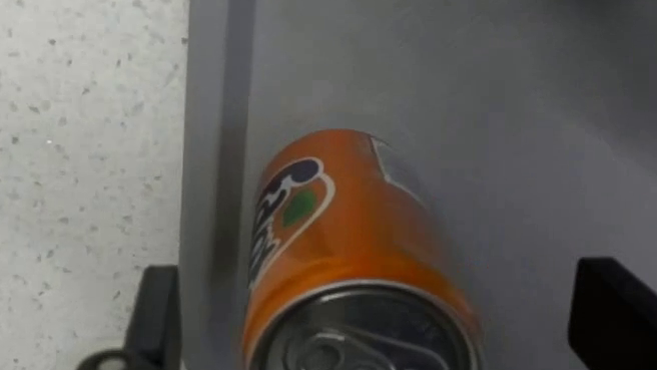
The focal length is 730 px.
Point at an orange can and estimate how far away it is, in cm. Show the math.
Pixel: (364, 335)
Edges: (249, 304), (447, 278)
Apparent size = √((447 - 249)² + (304 - 278)²) = 200 px
Actual size ≈ 4.6 cm
Distance = focal length × actual size / apparent size = 730 × 4.6 / 200 = 16.8 cm
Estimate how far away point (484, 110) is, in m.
0.246
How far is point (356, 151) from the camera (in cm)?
22.8
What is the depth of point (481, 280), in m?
0.272
